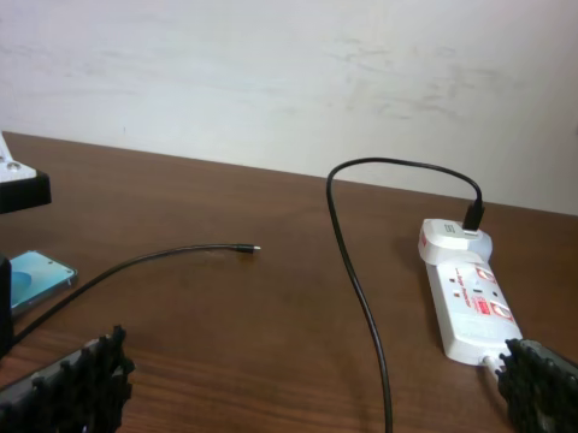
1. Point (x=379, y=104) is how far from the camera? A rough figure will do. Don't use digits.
Five hundred sixty-two millimetres.
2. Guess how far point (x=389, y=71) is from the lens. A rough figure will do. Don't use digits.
Five hundred thirty-nine millimetres.
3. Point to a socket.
(x=472, y=300)
